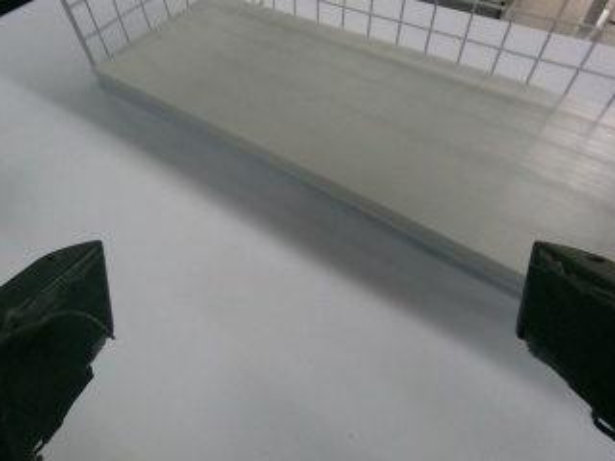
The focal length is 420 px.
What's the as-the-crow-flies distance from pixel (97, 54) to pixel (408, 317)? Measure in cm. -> 35.8 centimetres
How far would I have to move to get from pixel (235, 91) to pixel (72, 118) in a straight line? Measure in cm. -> 13.6 centimetres
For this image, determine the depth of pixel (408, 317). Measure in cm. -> 21.7 centimetres
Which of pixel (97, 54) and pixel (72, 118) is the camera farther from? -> Pixel (97, 54)
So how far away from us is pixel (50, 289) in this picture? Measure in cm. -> 6.7 centimetres
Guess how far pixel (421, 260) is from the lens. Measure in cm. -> 23.6 centimetres
